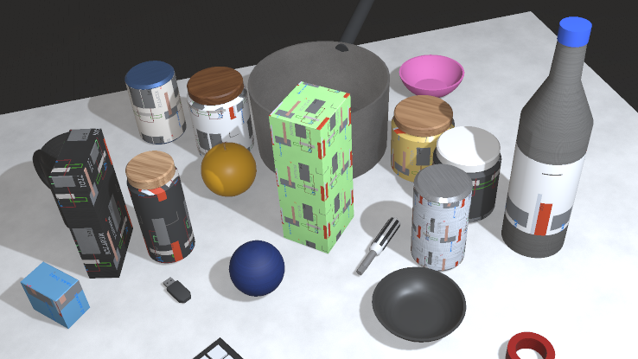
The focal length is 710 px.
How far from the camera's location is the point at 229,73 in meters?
1.009

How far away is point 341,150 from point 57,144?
38.9cm

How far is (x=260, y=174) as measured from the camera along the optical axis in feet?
3.368

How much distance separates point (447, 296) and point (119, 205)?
16.62 inches

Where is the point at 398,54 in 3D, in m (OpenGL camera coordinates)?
(0.138, 0.219, -1.246)

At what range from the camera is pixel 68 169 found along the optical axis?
0.786 meters

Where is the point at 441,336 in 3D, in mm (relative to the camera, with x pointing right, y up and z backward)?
(131, -169, -770)

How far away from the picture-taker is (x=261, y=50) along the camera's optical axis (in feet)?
8.758

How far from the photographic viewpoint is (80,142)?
0.823 metres

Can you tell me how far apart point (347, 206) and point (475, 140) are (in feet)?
0.596

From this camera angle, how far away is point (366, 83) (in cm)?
108.2

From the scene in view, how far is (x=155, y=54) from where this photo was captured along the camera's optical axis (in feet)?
8.846

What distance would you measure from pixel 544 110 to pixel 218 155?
42.4 cm

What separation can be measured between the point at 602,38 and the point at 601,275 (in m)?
1.969

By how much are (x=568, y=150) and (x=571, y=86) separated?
7.2 centimetres

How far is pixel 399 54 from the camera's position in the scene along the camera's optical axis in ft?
4.087

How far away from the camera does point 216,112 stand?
980 mm

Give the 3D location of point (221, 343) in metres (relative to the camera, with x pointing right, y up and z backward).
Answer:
(-0.109, -0.184, -0.793)
